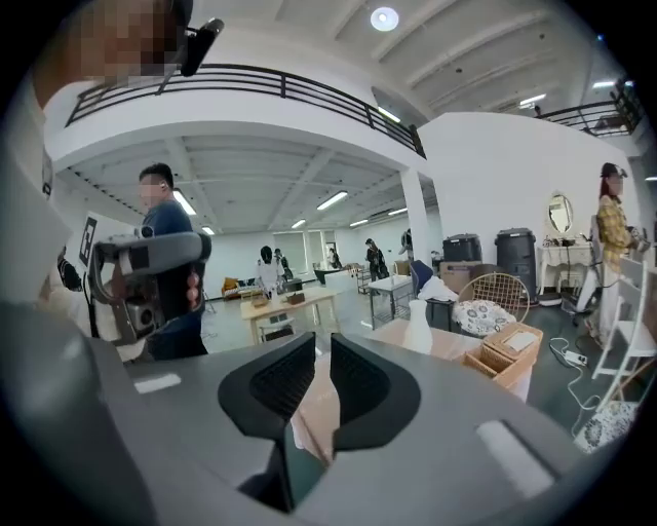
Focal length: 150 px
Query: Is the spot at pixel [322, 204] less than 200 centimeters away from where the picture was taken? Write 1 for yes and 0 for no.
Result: 0
